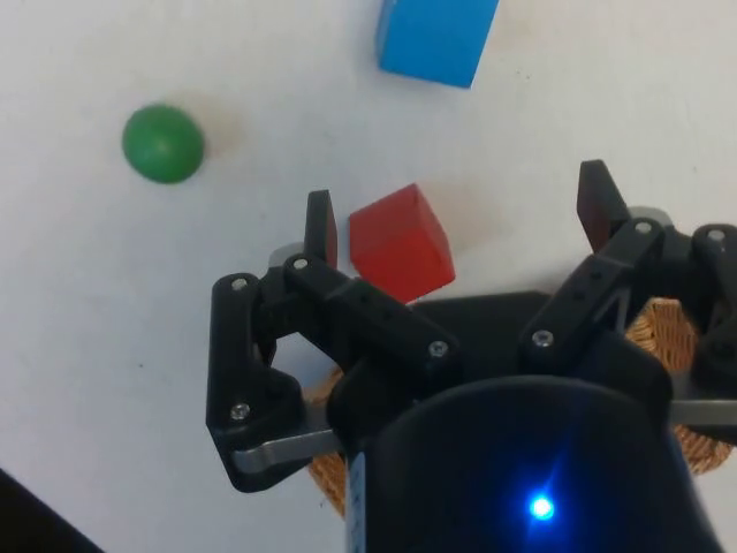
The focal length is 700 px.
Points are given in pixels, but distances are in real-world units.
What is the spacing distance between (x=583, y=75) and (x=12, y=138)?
0.335 metres

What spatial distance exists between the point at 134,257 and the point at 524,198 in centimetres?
26.1

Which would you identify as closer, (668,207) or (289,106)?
(289,106)

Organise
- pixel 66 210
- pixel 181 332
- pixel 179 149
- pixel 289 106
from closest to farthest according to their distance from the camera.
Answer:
pixel 179 149 < pixel 289 106 < pixel 66 210 < pixel 181 332

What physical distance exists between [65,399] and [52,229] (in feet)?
0.530

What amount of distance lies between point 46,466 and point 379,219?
382 millimetres

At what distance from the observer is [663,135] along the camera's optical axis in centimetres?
42.9

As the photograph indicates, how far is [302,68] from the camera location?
39.5 centimetres

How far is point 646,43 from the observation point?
1.291 feet

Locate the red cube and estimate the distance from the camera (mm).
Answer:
[400,244], 413 mm

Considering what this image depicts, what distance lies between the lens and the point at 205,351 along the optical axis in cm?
52.9

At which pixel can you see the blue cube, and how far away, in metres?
[438, 39], 0.334 metres

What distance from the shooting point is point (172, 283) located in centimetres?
48.7

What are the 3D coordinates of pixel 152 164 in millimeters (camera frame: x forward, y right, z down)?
(384, -119, -68)

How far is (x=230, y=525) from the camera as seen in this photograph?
667 millimetres

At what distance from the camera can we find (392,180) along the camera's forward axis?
442 millimetres

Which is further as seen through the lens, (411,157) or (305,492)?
(305,492)

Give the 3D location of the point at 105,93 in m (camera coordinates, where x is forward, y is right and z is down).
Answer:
(0.401, -0.151, -0.111)

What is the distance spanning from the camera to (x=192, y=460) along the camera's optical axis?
1.986ft
